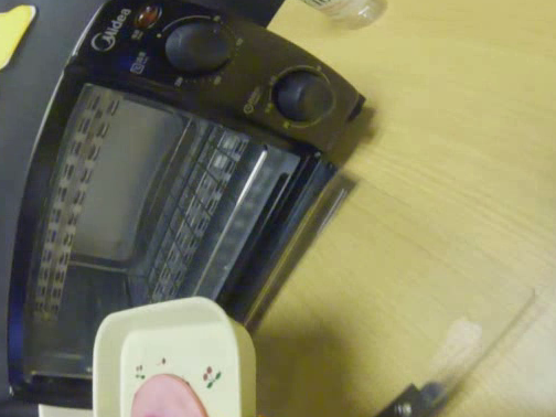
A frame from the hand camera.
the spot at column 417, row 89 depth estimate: 23.2 centimetres
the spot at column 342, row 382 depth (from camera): 20.2 centimetres
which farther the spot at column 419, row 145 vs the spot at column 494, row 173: the spot at column 419, row 145
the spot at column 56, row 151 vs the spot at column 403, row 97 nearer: the spot at column 56, row 151
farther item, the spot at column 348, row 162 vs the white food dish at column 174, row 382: the spot at column 348, row 162
